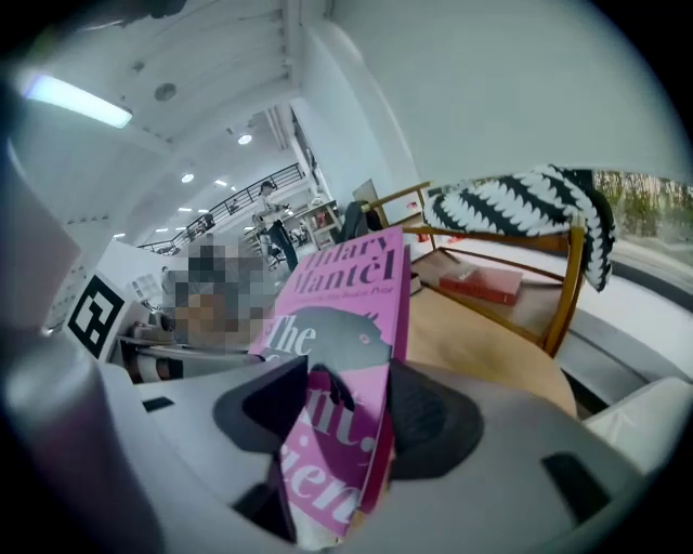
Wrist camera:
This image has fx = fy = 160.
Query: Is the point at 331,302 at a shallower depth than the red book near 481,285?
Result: yes
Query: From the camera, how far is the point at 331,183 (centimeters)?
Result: Depth: 253.1 cm.
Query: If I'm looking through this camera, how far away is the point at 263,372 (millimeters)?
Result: That's 63 mm.
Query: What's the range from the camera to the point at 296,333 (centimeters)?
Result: The point at 296,333 sits about 12.5 cm away.
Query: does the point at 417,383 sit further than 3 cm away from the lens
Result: yes
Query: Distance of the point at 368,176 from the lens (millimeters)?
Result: Looks like 1248 mm.
